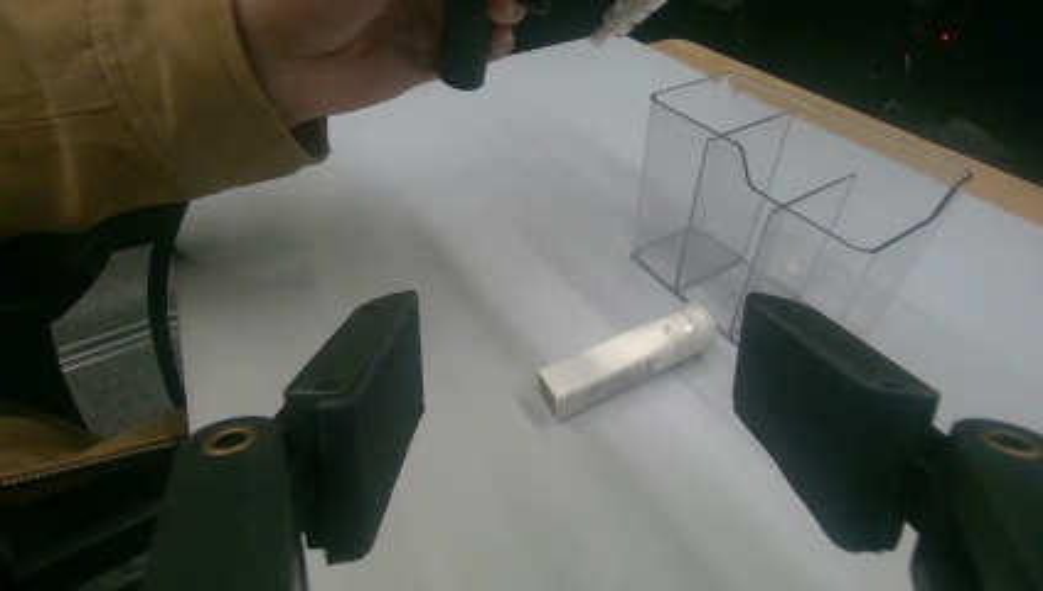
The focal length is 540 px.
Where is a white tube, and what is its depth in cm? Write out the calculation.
Position in the image: (613, 365)
Edges: (617, 336), (638, 381)
Apparent span = sqrt((638 - 617)**2 + (381 - 336)**2) = 50 px
Actual span ~ 2.3 cm
Distance from the camera = focal length * actual span / apparent span = 540 * 2.3 / 50 = 24.8 cm
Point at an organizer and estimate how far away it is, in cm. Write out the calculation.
Position in the image: (790, 208)
Edges: (642, 168), (903, 276)
Apparent span = sqrt((903 - 642)**2 + (276 - 168)**2) = 282 px
Actual span ~ 13.1 cm
Distance from the camera = focal length * actual span / apparent span = 540 * 13.1 / 282 = 25.1 cm
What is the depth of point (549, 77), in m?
0.55
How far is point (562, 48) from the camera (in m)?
0.61
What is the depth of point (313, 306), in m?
0.30
